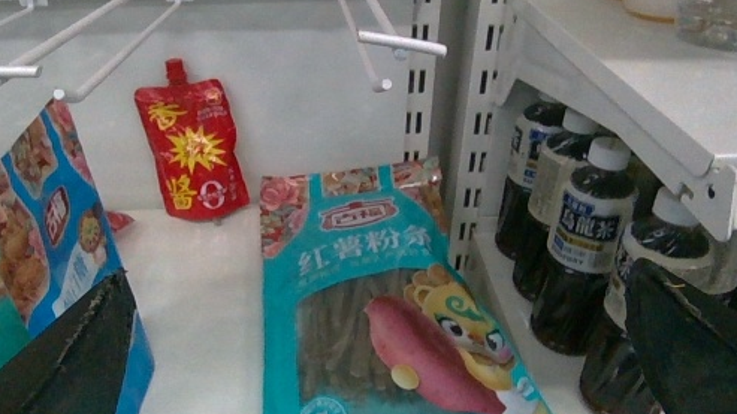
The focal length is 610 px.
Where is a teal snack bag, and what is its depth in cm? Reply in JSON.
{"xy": [402, 399], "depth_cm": 40.8}
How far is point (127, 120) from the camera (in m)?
0.644
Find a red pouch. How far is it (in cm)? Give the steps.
Pixel: (186, 115)
Opposite edges: (169, 59), (215, 219)
Size in the image = sqrt((215 - 169)^2 + (219 - 59)^2) = 166 px
True size ≈ 18.0 cm
Distance = focal length * true size / size in the image = 610 * 18.0 / 166 = 66.1 cm
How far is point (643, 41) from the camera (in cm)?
44.2
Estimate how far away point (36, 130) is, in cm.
38.1
